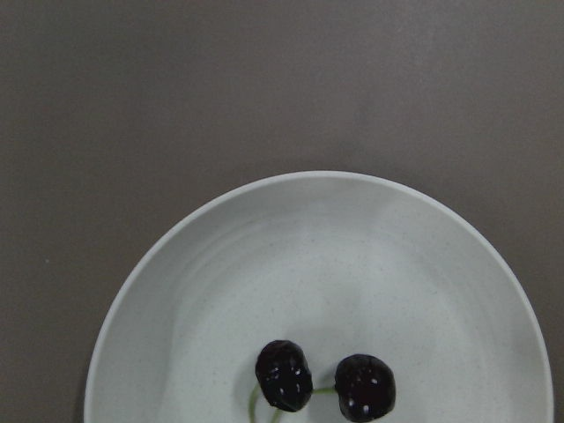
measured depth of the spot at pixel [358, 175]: 18.0 centimetres.
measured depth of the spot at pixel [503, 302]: 18.7 centimetres.
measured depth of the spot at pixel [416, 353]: 19.8 centimetres.
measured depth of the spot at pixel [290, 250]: 19.6 centimetres.
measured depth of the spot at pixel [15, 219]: 19.3 centimetres.
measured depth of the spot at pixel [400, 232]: 19.4 centimetres.
